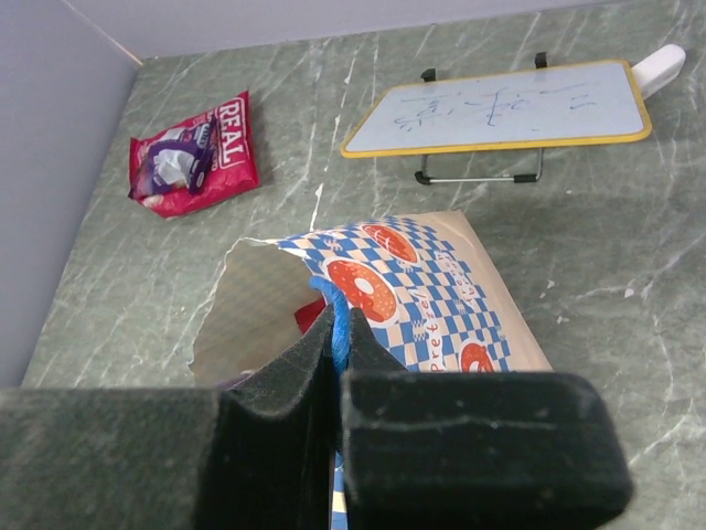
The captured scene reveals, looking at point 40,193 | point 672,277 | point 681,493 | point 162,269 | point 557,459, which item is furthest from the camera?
point 40,193

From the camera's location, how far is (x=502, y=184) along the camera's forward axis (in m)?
0.543

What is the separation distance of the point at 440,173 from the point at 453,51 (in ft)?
0.649

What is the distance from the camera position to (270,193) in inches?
26.49

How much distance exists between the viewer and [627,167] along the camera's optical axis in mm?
496

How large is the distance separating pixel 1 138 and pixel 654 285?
97.8 cm

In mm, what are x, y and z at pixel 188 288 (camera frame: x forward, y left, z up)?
(677, 271, -42)

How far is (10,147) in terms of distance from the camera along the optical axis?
73.0 cm

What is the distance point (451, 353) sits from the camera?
272mm

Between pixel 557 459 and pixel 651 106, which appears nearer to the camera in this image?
pixel 557 459

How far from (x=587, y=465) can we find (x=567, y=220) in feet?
1.711

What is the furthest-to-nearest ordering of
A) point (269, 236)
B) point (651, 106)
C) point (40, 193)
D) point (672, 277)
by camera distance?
point (40, 193), point (269, 236), point (651, 106), point (672, 277)

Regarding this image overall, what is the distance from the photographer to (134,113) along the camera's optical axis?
0.861m

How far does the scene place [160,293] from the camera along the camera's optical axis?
69.5 cm

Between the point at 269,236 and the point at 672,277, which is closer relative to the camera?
the point at 672,277

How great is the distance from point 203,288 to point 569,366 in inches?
20.23

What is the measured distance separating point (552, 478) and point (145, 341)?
74.3 cm

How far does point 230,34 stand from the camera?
30.85 inches

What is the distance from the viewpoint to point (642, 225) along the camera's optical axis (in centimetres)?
47.2

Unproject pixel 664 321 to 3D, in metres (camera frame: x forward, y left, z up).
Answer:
(0.439, -0.310, -0.061)

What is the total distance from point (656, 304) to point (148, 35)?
37.50 inches

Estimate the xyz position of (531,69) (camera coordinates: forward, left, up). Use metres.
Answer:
(0.575, -0.227, 0.258)

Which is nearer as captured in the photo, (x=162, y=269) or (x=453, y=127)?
(x=453, y=127)
